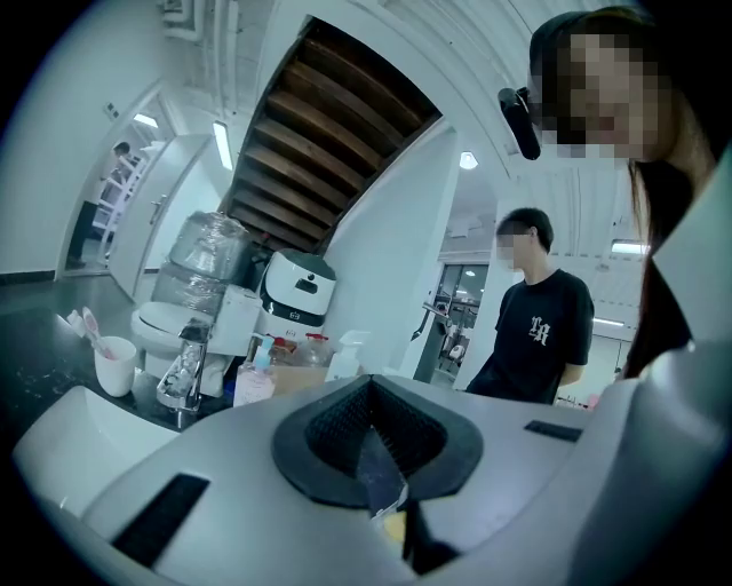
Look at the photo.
* **pixel (336,222) camera range (feet):** 6
* **camera-nearest of pixel (207,277) and pixel (373,147):** pixel (207,277)
* **farther from viewpoint pixel (309,211) vs pixel (423,331):** pixel (309,211)
* **pixel (358,314) camera range (feet):** 4
* **distance from camera to pixel (428,155) (feet):** 4
* **pixel (336,222) to pixel (358,314) dist (feet):** 4
